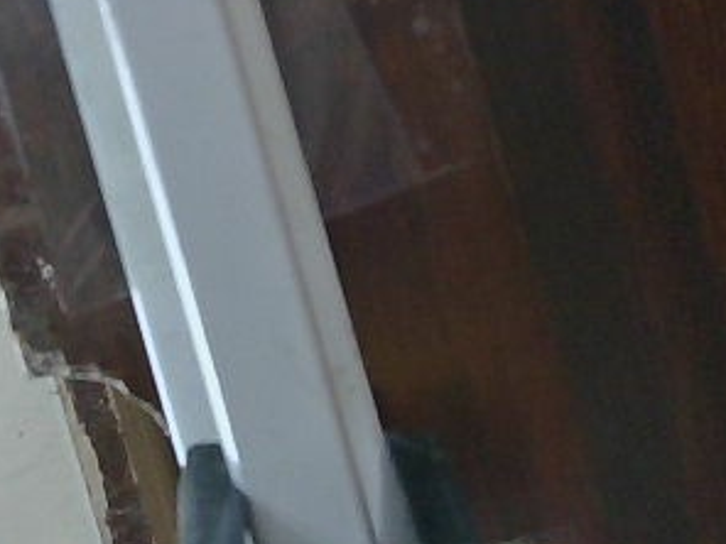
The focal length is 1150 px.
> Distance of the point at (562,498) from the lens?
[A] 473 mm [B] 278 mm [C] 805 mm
[B] 278 mm
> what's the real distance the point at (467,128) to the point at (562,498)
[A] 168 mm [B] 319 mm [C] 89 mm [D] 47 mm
[C] 89 mm
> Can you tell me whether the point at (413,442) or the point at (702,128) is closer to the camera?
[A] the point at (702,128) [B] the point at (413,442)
[B] the point at (413,442)
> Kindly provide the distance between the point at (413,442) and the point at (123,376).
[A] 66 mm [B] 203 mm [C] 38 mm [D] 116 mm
[D] 116 mm
